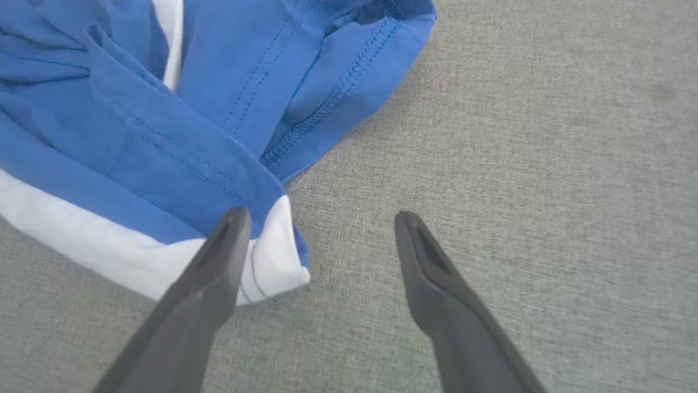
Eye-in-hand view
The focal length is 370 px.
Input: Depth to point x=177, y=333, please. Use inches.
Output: about 2.6 in
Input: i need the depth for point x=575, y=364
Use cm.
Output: about 13.1 cm
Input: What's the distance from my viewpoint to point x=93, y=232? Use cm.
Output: about 12.6 cm
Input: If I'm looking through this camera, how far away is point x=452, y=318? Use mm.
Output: about 78 mm
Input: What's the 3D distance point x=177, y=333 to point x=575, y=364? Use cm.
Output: about 12.8 cm
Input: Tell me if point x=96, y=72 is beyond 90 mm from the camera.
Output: yes
